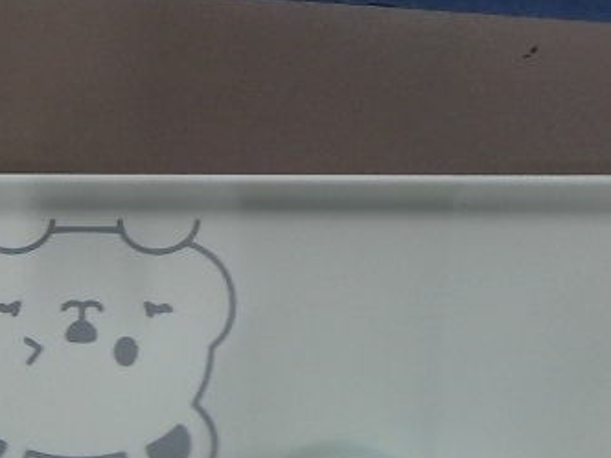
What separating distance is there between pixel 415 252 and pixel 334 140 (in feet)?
0.153

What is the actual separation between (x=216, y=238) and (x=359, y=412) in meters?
0.074

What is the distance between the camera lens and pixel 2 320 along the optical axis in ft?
0.932

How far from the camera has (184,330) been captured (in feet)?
0.935

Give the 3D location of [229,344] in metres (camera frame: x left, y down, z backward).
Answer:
(0.026, 0.038, -0.285)

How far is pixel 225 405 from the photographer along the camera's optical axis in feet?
0.931

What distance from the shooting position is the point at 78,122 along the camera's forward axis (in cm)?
29.1

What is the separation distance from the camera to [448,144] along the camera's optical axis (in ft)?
0.958

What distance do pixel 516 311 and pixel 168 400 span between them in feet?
0.387

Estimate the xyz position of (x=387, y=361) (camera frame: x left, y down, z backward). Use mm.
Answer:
(-27, 43, -285)

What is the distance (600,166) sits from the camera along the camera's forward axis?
0.292 meters

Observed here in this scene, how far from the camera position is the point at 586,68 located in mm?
295

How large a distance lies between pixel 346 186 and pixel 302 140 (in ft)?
0.074

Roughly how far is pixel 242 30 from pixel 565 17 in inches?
4.41

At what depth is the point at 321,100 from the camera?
293 millimetres

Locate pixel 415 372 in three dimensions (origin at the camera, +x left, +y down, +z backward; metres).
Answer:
(-0.036, 0.047, -0.285)

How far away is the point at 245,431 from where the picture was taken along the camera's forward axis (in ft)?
0.930

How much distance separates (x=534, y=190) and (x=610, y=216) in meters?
0.026
